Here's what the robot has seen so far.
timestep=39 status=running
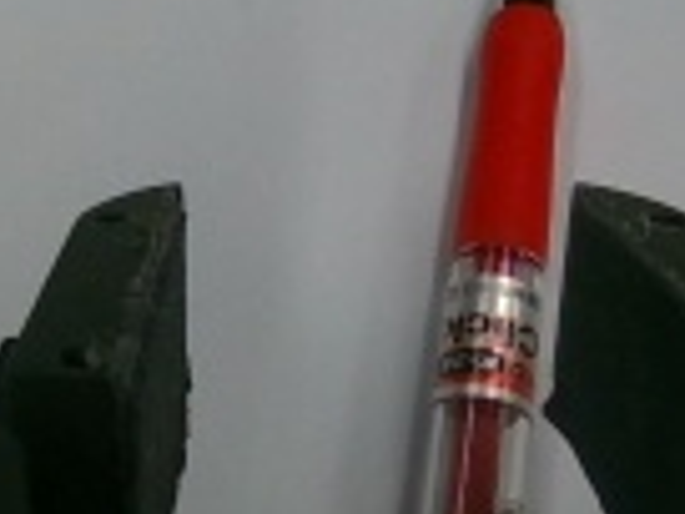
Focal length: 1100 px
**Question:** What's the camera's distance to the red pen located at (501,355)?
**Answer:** 5.0 inches.

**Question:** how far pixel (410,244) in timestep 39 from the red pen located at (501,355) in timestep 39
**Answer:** 0.9 inches.

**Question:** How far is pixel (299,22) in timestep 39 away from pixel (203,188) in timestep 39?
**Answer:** 1.2 inches.

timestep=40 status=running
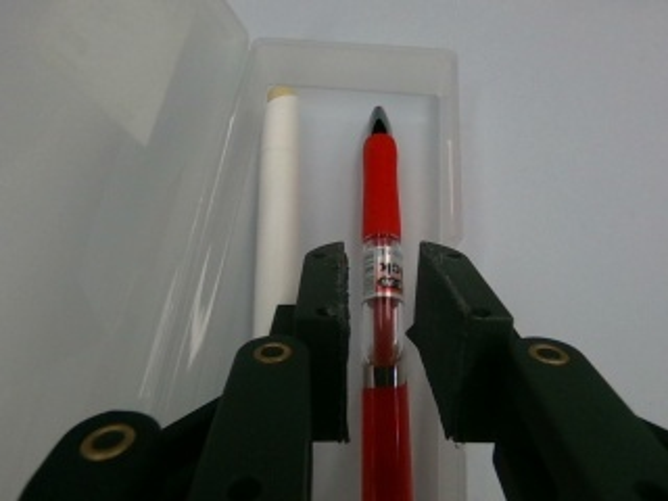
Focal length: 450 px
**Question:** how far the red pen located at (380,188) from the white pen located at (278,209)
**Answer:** 1.3 inches.

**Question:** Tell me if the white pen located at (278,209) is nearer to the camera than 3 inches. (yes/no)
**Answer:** No.

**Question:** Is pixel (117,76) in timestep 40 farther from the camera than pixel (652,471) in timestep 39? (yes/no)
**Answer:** Yes.

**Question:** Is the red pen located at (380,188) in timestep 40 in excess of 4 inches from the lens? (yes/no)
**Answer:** Yes.

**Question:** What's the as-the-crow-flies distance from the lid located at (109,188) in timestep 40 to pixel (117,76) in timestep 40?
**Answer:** 1.1 inches.

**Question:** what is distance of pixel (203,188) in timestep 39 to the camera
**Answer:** 5.8 inches.

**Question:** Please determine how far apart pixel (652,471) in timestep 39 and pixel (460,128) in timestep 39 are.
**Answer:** 3.0 inches.

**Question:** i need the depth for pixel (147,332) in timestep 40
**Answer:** 5.3 inches.

